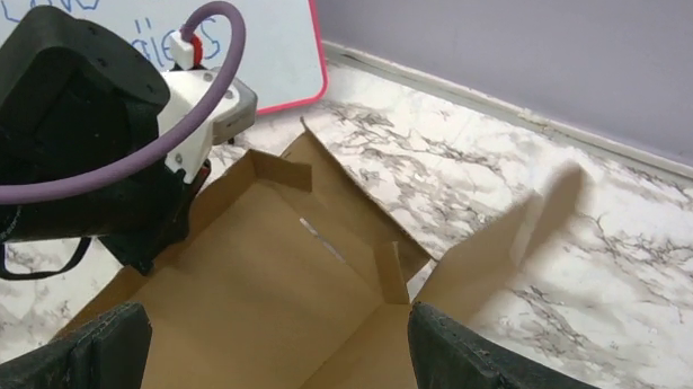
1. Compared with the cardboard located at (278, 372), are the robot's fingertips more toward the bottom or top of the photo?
Top
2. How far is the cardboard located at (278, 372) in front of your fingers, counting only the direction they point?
About 0.131 m
